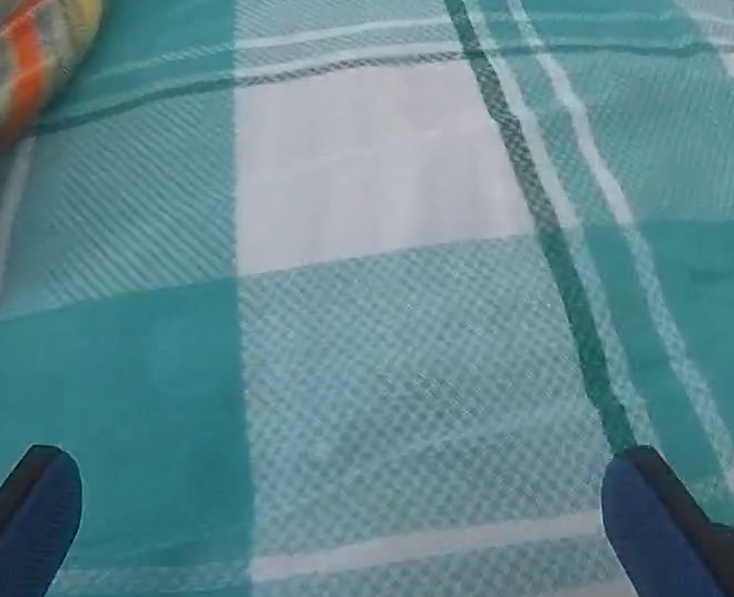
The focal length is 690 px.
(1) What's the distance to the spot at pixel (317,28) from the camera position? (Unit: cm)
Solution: Roughly 22.1 cm from the viewpoint.
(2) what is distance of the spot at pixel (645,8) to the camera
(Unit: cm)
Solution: About 23.3 cm from the camera.
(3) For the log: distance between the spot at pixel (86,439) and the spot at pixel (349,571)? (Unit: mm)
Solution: Straight line: 64 mm.
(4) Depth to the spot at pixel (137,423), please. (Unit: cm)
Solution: About 14.3 cm.
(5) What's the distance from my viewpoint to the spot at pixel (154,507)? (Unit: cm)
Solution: Around 13.2 cm.
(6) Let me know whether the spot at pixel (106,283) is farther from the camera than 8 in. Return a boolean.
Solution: false
